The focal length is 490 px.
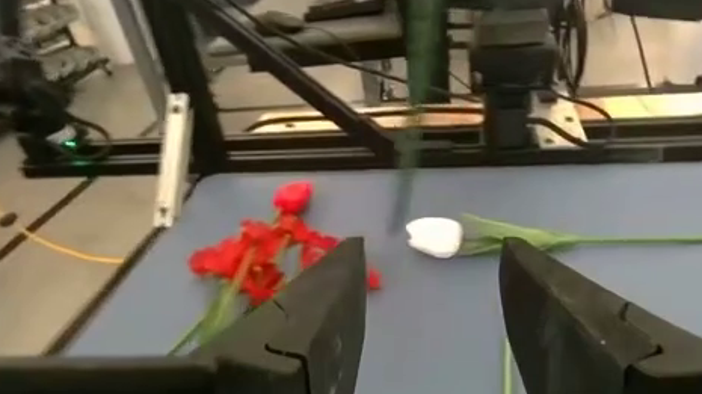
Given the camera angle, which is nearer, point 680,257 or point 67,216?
point 680,257

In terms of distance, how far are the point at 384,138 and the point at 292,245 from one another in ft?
0.56

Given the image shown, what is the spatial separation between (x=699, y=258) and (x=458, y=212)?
20.5 cm

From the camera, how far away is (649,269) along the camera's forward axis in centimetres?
37.0

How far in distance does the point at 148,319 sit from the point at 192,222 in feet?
0.44

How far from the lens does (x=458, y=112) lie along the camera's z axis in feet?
2.11

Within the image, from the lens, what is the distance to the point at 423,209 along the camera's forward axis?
48.7 centimetres

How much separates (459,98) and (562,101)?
0.15 metres

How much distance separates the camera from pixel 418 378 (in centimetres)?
32.9

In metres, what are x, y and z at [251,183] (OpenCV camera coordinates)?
(-0.114, -0.016, 0.577)

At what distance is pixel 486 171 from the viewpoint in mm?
523

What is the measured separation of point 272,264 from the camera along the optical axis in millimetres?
413

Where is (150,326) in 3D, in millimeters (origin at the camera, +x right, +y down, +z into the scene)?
(-161, 105, 410)

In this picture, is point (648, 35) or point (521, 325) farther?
point (648, 35)

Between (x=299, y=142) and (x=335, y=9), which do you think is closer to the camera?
(x=299, y=142)

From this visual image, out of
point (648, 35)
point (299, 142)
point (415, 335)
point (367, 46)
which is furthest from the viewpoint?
point (648, 35)

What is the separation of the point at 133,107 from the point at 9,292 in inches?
63.40

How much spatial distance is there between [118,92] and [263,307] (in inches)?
151.42

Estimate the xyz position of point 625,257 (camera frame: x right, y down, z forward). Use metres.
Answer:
(0.227, 0.050, 0.386)

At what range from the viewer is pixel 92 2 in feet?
12.00

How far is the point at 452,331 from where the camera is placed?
0.36m

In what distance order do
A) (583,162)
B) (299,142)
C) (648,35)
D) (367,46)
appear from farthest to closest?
(648,35) → (367,46) → (299,142) → (583,162)

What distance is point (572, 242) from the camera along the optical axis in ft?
1.33
